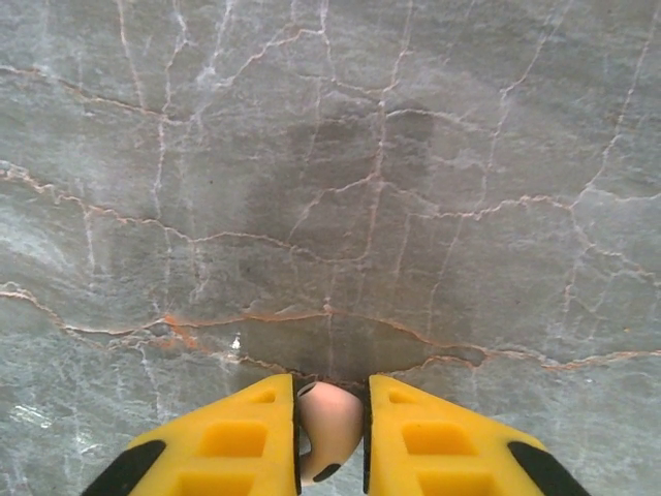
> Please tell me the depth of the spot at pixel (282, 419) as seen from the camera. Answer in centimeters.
Looks like 7.0 cm.
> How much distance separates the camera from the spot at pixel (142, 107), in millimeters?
Its depth is about 83 mm.
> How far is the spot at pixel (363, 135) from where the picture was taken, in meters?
It's roughly 0.082 m from the lens.
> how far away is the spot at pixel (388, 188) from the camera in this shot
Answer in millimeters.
84 mm or so.
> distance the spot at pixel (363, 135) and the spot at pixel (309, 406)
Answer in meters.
Around 0.059 m.
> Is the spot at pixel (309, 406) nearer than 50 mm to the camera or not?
no
